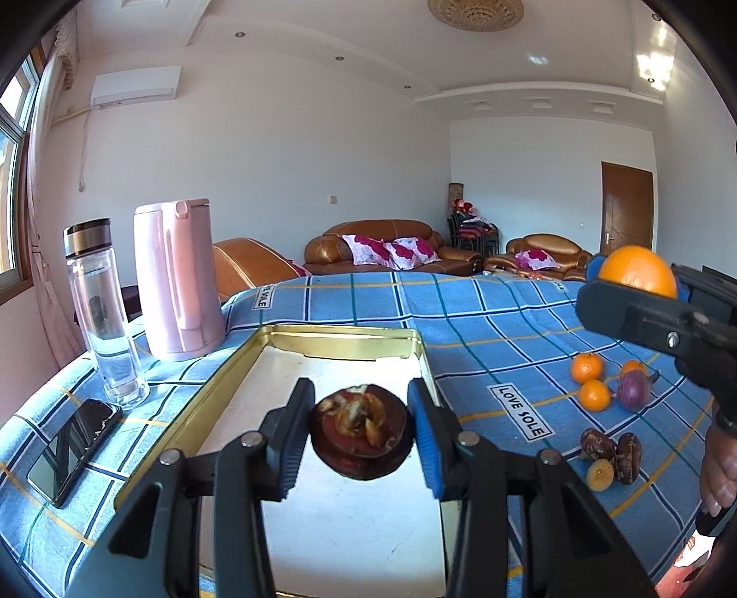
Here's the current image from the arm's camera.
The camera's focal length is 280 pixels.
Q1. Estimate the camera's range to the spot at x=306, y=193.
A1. Roughly 2.652 metres from the viewpoint.

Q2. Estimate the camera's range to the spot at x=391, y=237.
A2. Roughly 3.153 metres from the viewpoint.

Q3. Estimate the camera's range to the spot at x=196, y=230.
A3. Roughly 0.318 metres from the viewpoint.

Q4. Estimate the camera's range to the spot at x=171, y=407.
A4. Roughly 0.245 metres from the viewpoint.

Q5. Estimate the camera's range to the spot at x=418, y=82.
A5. Roughly 2.736 metres from the viewpoint.

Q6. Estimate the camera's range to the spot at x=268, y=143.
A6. Roughly 2.206 metres from the viewpoint.

